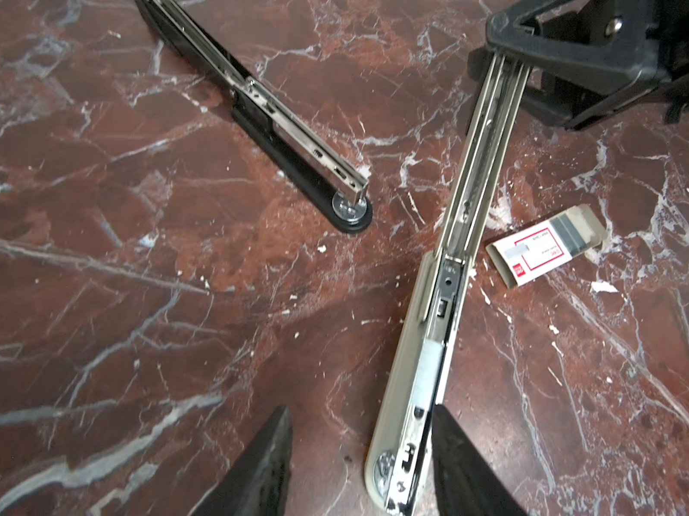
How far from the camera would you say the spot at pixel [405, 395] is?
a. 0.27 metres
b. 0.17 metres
b
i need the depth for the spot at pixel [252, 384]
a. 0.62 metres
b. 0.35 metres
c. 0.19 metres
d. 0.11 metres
c
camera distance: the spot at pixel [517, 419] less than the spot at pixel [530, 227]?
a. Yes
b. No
a
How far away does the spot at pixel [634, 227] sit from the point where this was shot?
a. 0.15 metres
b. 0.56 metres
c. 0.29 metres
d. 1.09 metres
c
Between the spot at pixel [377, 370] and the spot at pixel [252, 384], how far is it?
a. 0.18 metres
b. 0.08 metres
b
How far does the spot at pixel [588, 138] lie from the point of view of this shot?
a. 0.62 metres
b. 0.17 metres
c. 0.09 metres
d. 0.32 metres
d
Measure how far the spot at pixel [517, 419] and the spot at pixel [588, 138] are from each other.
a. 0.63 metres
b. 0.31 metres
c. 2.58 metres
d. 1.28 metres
b
